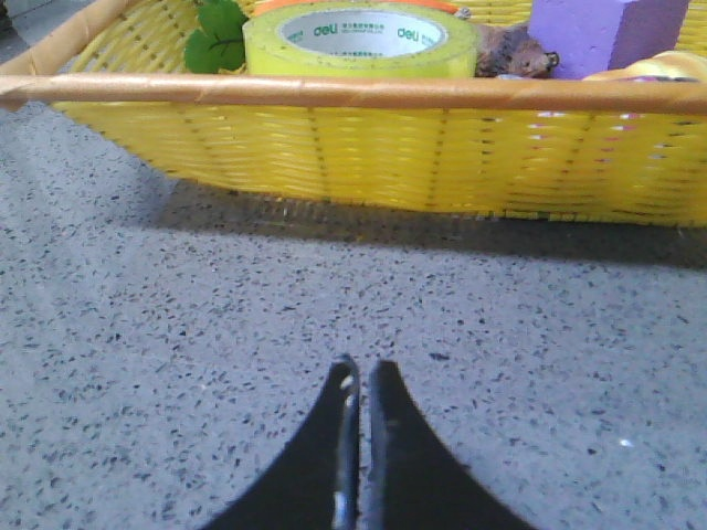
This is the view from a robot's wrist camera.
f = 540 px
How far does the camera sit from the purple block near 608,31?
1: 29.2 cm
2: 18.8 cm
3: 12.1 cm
1
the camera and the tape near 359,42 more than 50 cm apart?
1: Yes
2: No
2
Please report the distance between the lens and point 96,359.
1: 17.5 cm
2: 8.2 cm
1
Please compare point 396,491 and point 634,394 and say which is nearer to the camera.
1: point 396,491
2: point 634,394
1
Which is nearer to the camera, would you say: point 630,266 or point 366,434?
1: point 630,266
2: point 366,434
2
